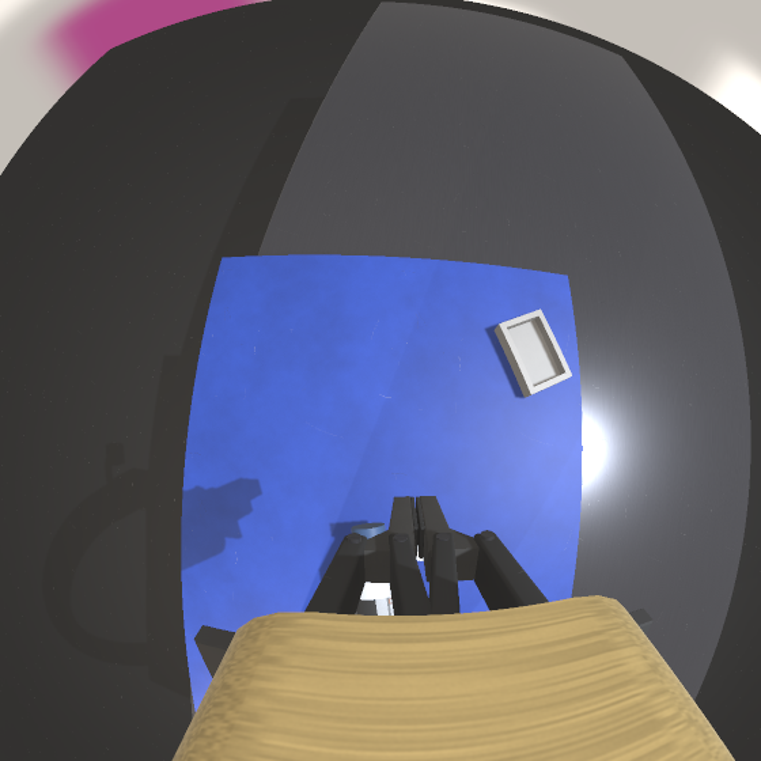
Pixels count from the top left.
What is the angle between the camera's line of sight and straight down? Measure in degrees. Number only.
13
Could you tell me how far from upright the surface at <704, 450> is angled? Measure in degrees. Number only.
90
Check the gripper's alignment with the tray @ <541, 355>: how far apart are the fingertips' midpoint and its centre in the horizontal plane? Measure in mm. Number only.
194
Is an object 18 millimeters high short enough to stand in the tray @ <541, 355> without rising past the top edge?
no
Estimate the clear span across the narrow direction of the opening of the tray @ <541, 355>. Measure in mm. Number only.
42
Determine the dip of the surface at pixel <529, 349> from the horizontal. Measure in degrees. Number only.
0
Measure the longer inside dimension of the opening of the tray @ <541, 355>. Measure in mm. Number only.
67
